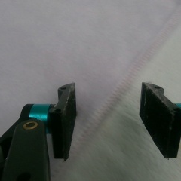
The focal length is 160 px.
Of the towel at pixel 26,48 and the surface at 70,118, which is a longer way from the camera?
Answer:
the towel at pixel 26,48
How much distance separates the camera from the surface at 75,7 in millimetres?
Answer:
159 mm
Give an estimate of the distance between the surface at 75,7 and the towel at pixel 26,48. [millimetres]
Answer:
64 mm
closer to camera: the surface at 99,116 or the surface at 176,133?
Answer:
the surface at 176,133
Distance, the surface at 4,67 to the surface at 70,118 in millimetres?
Answer:
80 mm
